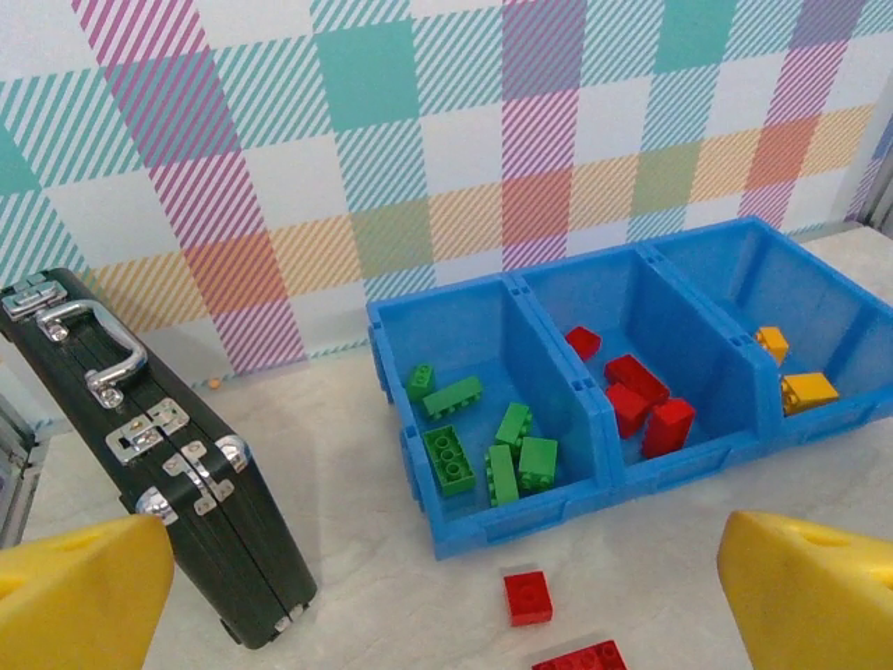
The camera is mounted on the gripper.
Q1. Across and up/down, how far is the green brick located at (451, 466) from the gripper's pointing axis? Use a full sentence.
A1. The in-plane displacement from the gripper axis to the green brick located at (451, 466) amounts to 12 mm right and 259 mm down.

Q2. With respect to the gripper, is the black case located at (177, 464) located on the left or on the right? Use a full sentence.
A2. With respect to the fingers, the black case located at (177, 464) is located on the left.

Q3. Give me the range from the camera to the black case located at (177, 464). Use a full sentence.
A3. The black case located at (177, 464) appears at a camera distance of 294 mm.

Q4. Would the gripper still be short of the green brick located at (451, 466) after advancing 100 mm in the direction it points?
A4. yes

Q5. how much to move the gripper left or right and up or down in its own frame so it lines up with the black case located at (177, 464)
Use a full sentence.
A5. To center the black case located at (177, 464) on the tool axis, the gripper moves 141 mm left and 118 mm down.

